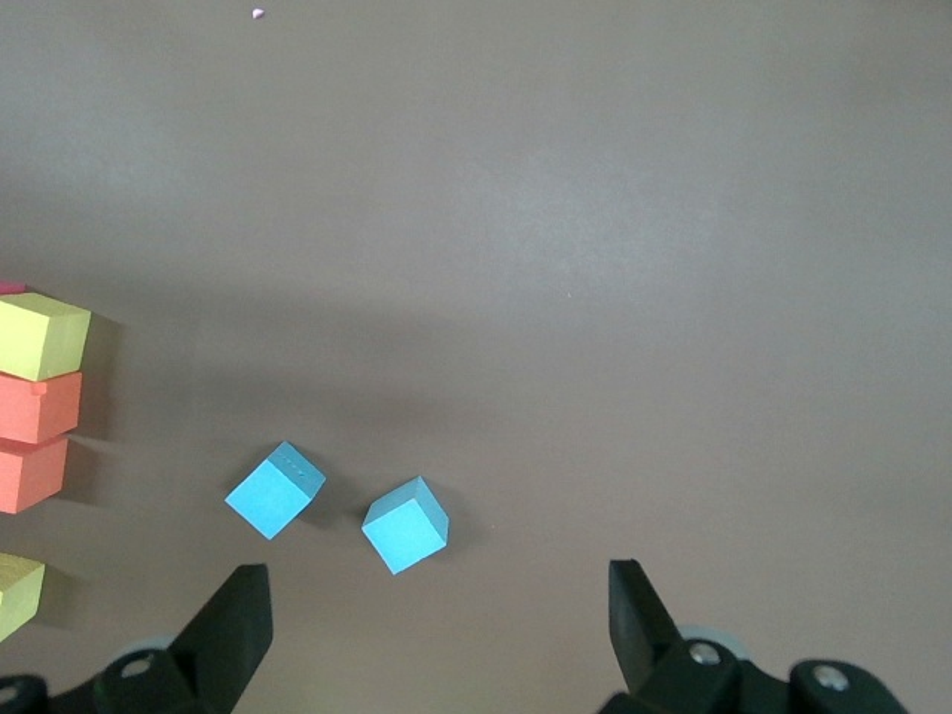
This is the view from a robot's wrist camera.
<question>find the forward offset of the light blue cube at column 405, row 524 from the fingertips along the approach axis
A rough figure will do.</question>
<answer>approx. 38 centimeters</answer>
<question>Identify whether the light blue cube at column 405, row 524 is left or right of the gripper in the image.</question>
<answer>left</answer>
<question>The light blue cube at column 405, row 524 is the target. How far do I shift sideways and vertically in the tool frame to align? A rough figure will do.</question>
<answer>6 centimeters to the left, 14 centimeters down</answer>
